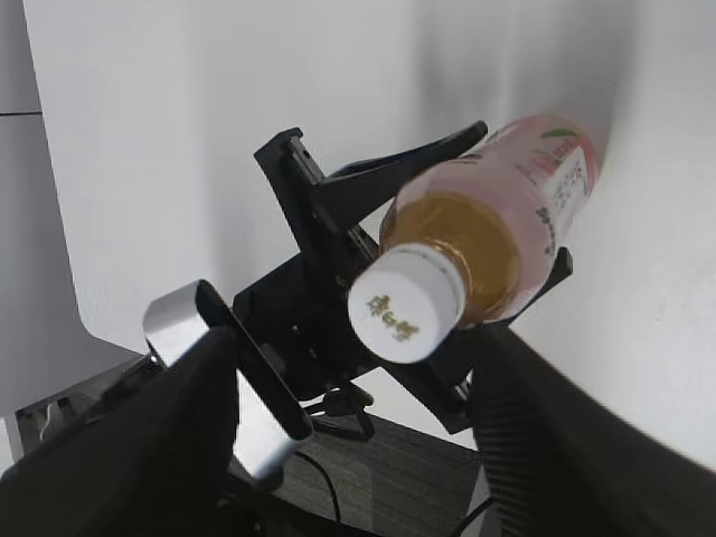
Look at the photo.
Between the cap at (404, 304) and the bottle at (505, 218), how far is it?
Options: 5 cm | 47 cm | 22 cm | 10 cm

5 cm

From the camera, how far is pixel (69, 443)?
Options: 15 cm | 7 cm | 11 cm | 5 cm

7 cm

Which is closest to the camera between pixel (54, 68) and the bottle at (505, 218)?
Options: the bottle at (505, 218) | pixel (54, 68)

the bottle at (505, 218)

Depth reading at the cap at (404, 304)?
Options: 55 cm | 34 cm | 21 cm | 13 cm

13 cm

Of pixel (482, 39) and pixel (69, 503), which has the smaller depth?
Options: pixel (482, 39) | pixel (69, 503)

pixel (69, 503)

